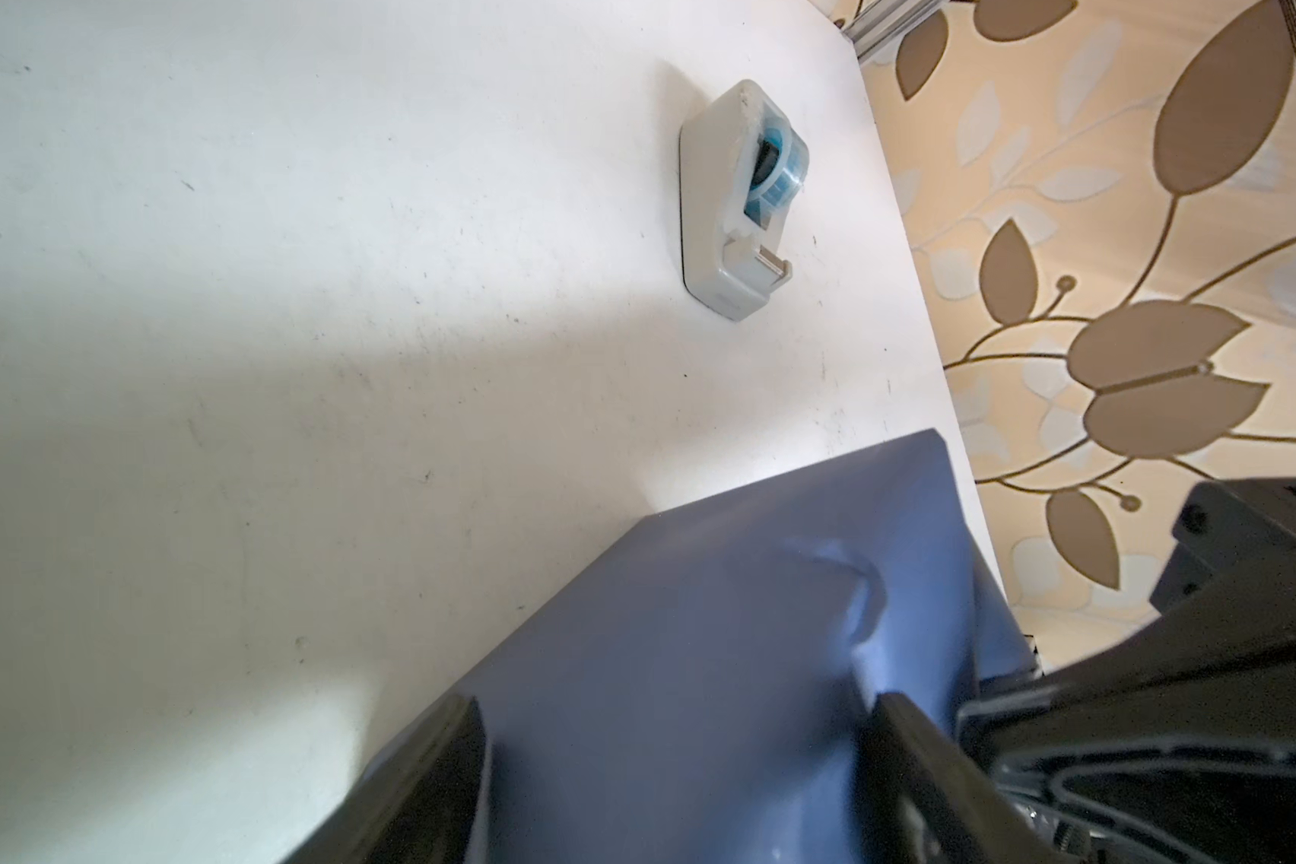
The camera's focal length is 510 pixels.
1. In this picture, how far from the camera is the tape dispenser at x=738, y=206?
Roughly 27.7 centimeters.
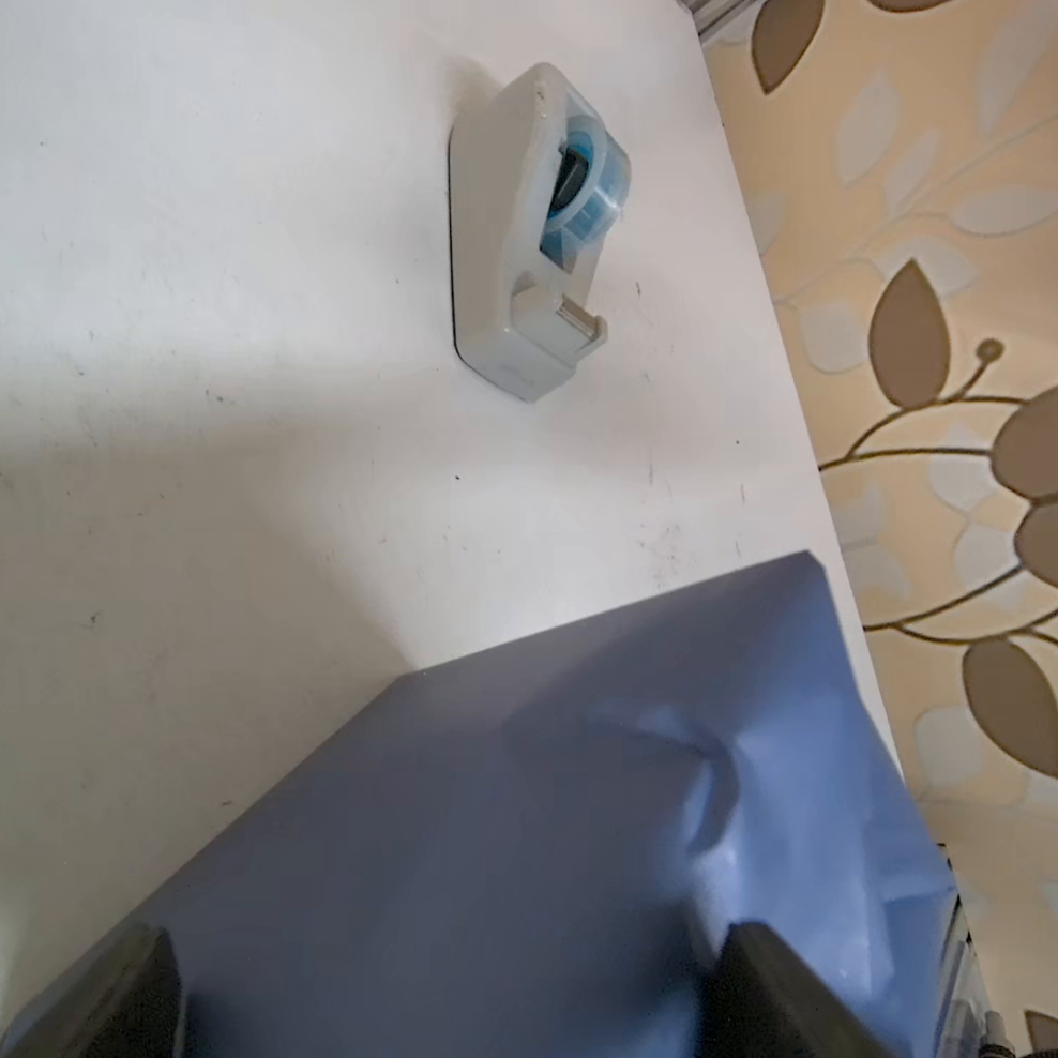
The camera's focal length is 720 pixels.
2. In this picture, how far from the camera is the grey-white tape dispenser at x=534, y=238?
Roughly 27.9 centimeters.
